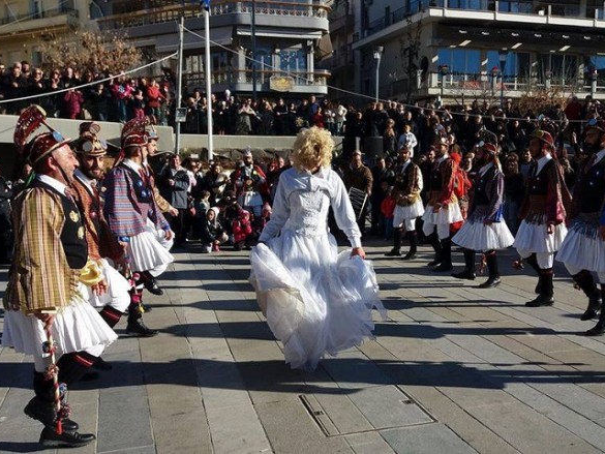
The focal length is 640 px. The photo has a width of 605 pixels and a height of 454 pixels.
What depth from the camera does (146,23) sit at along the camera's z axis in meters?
38.4

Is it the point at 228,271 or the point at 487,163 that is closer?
the point at 487,163

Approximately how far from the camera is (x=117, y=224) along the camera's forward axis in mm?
6442

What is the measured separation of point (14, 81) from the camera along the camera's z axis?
1647cm

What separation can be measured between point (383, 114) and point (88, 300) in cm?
1668

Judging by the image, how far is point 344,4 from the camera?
49629 millimetres

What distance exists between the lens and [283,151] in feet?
71.1

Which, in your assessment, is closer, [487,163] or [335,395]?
[335,395]

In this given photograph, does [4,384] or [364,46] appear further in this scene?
[364,46]

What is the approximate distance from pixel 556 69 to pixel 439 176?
1418 inches

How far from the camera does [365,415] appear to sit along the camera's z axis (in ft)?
14.5

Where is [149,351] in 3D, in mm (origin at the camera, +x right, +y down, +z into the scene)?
(-1449, 1175, 6119)

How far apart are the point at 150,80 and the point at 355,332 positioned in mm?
16906

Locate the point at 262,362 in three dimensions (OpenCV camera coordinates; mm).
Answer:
(-355, 1192, 5679)

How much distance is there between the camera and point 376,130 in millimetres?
19980

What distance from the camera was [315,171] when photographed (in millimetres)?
5468

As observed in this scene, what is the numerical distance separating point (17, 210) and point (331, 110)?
2079cm

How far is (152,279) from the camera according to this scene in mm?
8463

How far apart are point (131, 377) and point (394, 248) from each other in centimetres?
757

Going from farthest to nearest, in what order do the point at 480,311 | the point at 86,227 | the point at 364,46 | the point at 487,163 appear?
the point at 364,46 > the point at 487,163 > the point at 480,311 > the point at 86,227

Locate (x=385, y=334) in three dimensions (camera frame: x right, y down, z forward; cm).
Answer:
(83, 107, 644)

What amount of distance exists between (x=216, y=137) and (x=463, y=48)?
24500 millimetres

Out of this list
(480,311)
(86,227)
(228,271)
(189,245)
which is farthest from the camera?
(189,245)
